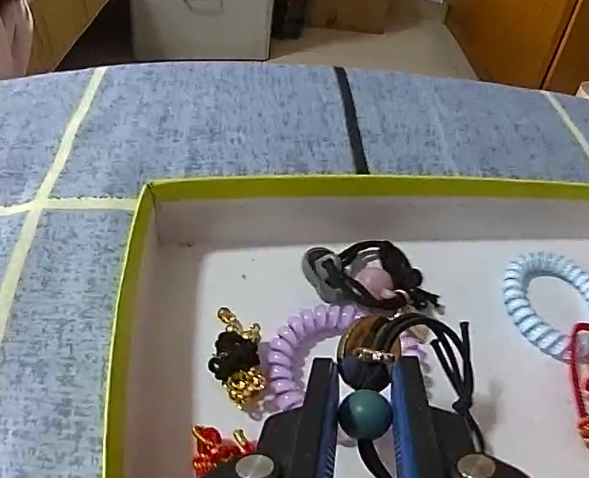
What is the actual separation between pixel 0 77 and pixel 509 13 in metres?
1.155

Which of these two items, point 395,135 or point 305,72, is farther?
point 305,72

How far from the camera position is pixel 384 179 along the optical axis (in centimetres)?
18.9

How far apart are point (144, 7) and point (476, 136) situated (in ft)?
3.806

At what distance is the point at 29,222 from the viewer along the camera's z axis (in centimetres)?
20.3

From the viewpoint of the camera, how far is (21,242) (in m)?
0.194

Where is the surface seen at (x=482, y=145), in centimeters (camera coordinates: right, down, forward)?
(10.6, -5.4, 26.0)

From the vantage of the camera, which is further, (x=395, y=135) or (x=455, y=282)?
(x=395, y=135)

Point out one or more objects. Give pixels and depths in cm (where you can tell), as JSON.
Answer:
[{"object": "blue coil band", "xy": [556, 300]}, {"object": "teal bead", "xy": [364, 413], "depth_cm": 10.5}, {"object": "purple coil band", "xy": [291, 348]}]

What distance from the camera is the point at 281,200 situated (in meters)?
0.190

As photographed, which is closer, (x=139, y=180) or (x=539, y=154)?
(x=139, y=180)

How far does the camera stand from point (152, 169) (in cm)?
23.1

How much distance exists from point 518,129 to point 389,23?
148.2 cm

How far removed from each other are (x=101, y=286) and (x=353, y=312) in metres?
0.099

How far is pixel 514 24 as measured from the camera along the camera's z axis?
3.499ft

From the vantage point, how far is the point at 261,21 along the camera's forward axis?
1.228m

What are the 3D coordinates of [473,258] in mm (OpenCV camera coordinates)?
(79, 8, 205)

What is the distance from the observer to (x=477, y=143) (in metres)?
0.261
